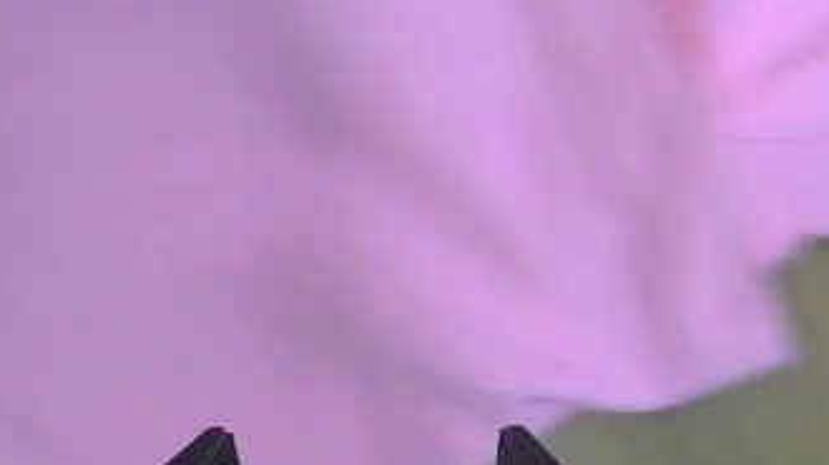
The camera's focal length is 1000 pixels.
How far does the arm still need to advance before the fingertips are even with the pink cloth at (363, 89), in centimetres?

9.9 cm

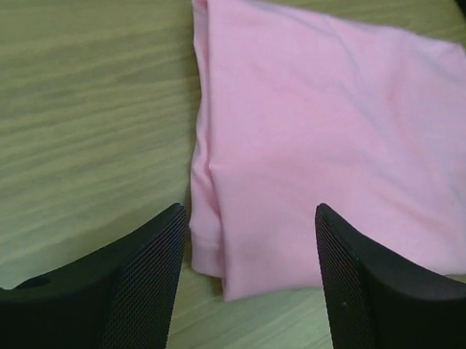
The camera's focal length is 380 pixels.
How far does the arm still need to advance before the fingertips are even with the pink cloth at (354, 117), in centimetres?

11.9 cm

